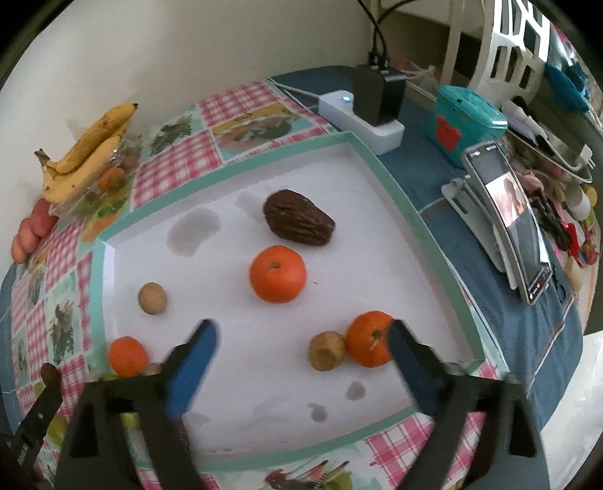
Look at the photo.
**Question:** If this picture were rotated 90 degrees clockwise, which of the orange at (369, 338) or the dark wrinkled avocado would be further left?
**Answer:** the orange

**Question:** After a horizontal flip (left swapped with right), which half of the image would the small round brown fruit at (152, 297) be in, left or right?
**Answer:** right

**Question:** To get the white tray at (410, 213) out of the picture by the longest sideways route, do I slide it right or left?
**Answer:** left

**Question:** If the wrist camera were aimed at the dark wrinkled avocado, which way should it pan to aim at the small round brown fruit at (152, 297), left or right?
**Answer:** left

